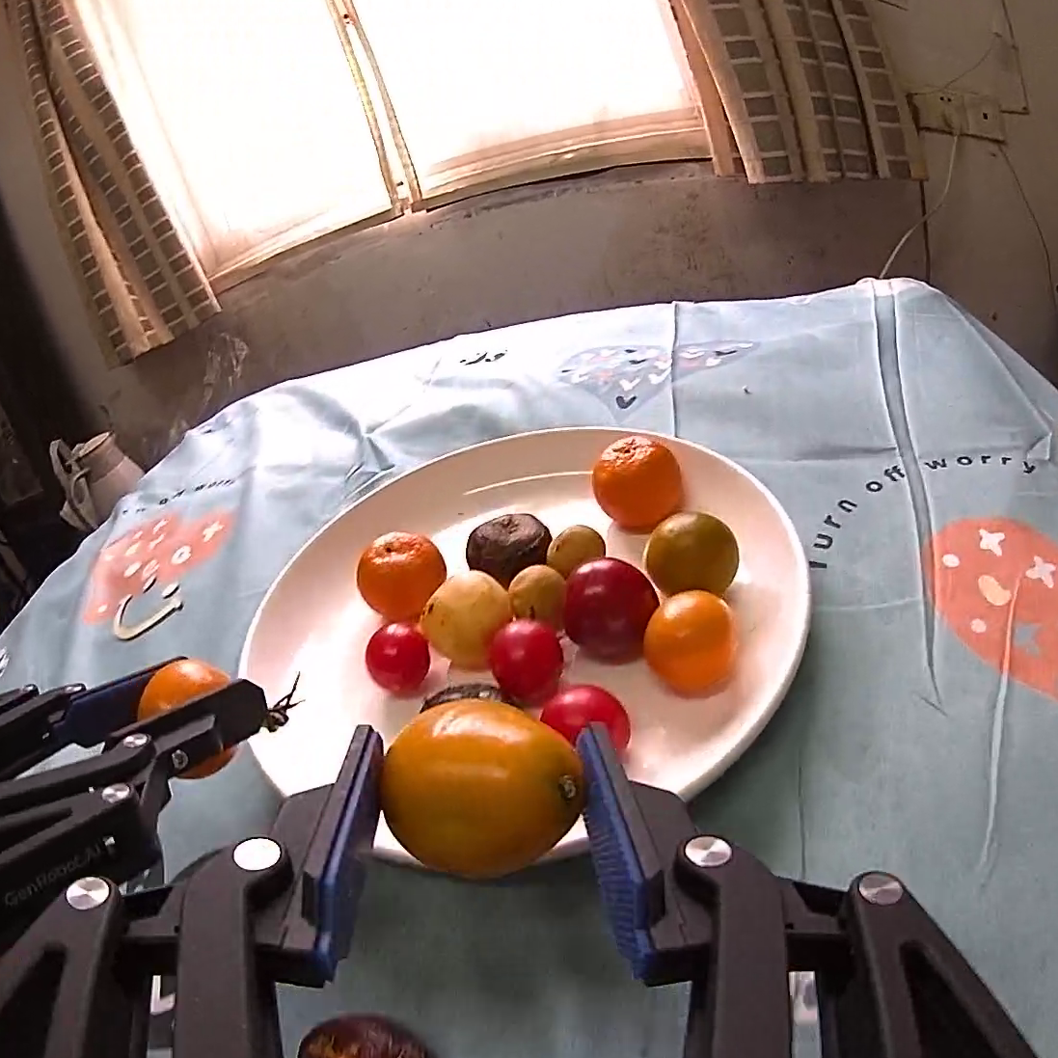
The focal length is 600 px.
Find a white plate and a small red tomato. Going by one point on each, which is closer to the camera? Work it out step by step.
White plate: pixel (312, 625), depth ≈ 29.9 cm
Small red tomato: pixel (398, 651), depth ≈ 24.8 cm
Compare the depths: 24.8 < 29.9
Answer: small red tomato
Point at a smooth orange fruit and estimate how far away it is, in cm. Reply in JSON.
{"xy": [635, 481], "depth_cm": 27.5}
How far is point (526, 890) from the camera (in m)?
0.18
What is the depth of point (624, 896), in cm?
7.6
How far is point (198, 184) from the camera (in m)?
0.99
